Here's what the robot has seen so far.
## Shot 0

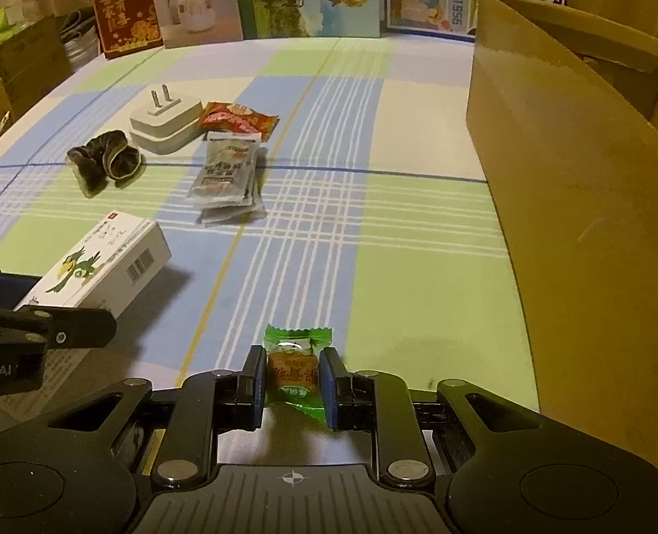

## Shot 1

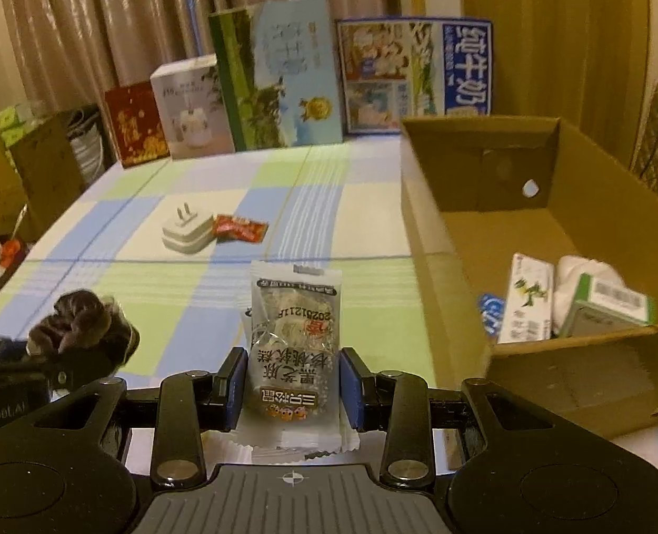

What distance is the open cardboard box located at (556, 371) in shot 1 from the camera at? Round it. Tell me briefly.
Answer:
Depth: 0.17 m.
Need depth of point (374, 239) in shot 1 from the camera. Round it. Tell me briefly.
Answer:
Close to 0.46 m.
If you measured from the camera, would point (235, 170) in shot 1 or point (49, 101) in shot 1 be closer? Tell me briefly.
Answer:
Point (235, 170) in shot 1.
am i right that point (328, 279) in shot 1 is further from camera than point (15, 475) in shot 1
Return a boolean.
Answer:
true
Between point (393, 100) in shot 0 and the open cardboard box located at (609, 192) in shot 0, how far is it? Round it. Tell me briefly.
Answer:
roughly 0.29 m
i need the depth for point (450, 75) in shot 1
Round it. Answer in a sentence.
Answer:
Its depth is about 0.62 m.
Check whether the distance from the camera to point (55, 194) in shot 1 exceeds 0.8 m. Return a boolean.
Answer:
true
